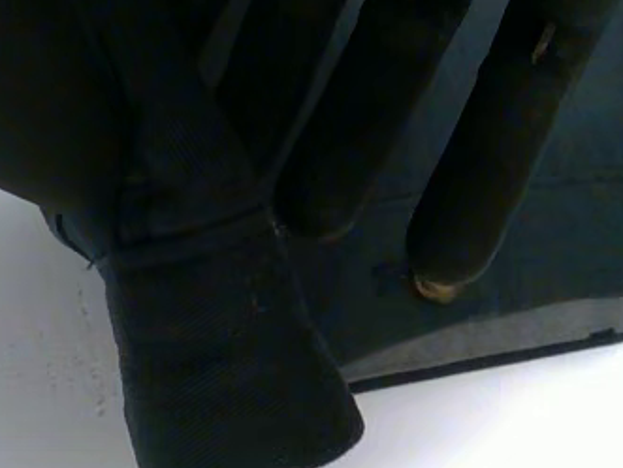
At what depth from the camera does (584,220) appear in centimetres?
23.9

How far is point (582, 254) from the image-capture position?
0.238 m

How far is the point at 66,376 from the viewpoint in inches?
8.08

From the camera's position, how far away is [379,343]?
0.726 feet

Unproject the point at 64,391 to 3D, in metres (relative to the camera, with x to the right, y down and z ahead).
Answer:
(-0.070, 0.045, 0.204)

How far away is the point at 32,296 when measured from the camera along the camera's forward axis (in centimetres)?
20.6

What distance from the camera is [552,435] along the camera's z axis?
0.237 meters

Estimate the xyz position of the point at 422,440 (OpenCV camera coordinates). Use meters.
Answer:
(0.033, 0.062, 0.225)

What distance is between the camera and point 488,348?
0.235 meters

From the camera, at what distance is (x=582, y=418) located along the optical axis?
0.795 ft

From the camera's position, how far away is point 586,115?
0.235 metres

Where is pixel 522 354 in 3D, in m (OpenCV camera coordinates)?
(0.065, 0.038, 0.239)
